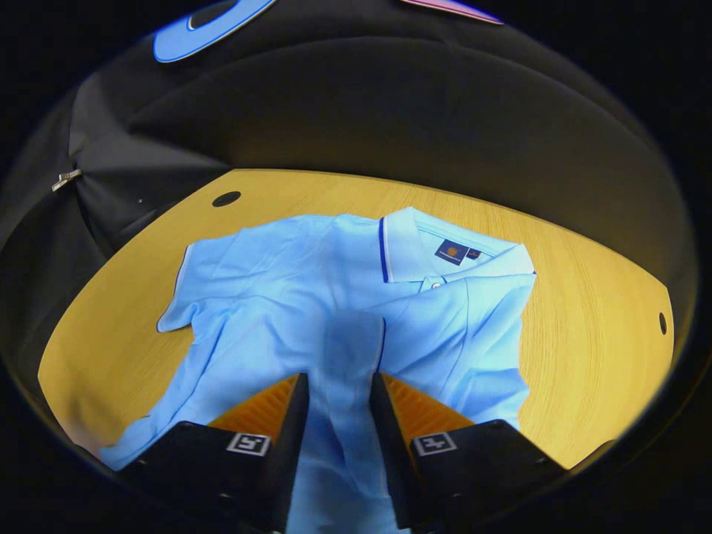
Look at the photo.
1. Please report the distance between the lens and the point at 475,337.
Depth: 15.3 cm.
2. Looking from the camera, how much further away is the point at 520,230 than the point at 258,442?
by 19.9 cm
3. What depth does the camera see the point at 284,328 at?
Roughly 17.4 cm from the viewpoint.
